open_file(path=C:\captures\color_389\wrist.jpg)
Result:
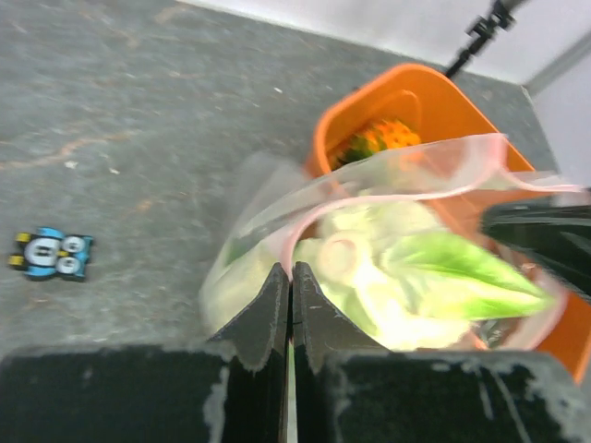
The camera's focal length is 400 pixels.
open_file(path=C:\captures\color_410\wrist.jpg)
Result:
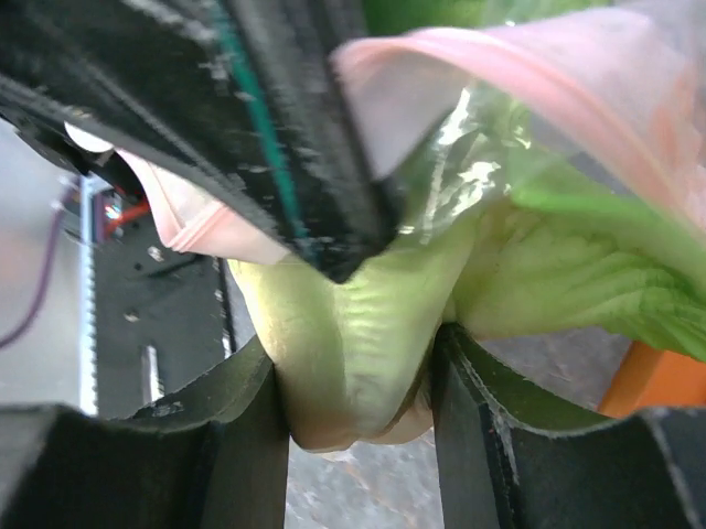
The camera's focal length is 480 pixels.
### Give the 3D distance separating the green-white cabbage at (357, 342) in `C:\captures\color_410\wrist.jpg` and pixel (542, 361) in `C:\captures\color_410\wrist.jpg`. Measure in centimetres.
23.5 cm

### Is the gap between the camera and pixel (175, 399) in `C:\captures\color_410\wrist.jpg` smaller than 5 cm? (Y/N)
N

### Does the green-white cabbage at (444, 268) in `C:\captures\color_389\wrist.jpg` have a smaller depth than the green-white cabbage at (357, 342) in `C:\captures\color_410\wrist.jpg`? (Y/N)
N

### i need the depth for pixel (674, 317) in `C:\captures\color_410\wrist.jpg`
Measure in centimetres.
10.4 cm

